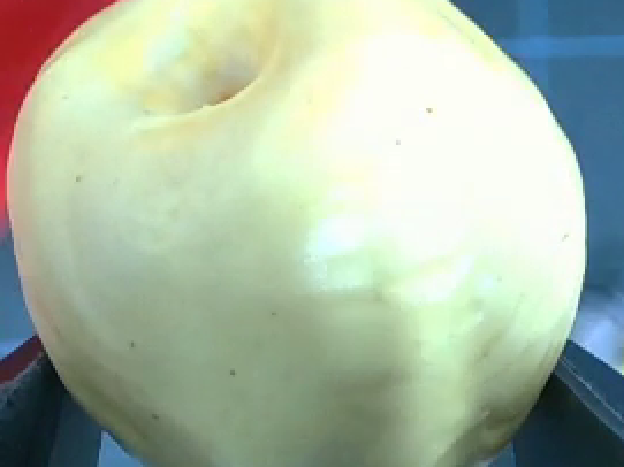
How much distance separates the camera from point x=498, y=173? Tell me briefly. Maybe 0.095 meters.
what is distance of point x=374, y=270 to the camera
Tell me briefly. The camera is 0.089 meters from point x=374, y=270.
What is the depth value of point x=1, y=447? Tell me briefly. Estimated at 0.094 meters.
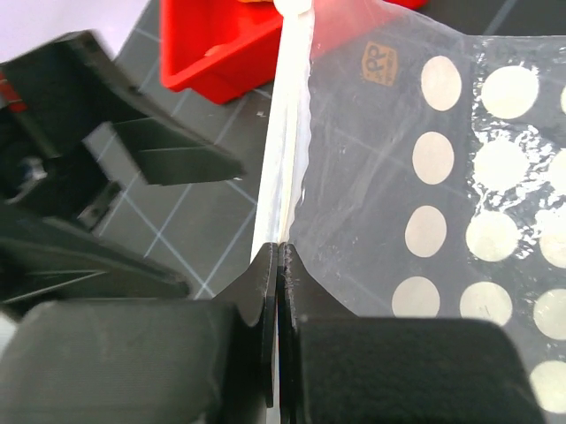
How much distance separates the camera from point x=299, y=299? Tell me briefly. Maybe 0.086 meters.
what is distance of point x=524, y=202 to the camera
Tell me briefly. The camera is 0.253 meters from point x=524, y=202.
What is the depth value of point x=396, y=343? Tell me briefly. Estimated at 0.032 meters.
